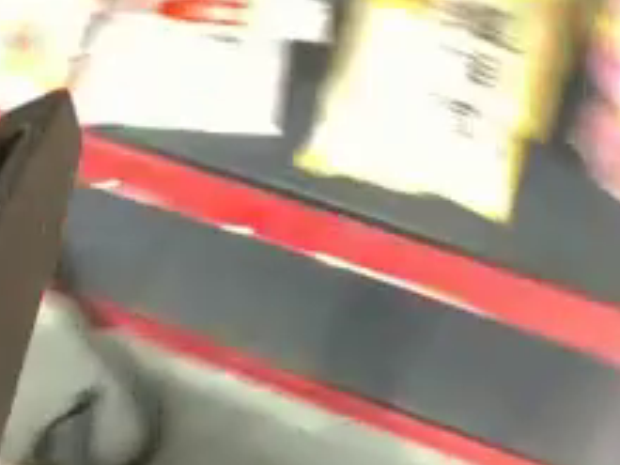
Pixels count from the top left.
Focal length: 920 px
Query: Of the two, the spot at <339, 345> and the spot at <94, 91>, which one is farther back? Reply in plain English.
Result: That would be the spot at <339, 345>.
Query: Let me know the depth of the spot at <443, 122>. Reply in plain English.
Result: I'd estimate 63.8 cm.
Query: Compare the depth of the spot at <393, 367> and the spot at <147, 167>; which is closer to the camera? Reply in plain English.
Result: Should be the spot at <147, 167>.
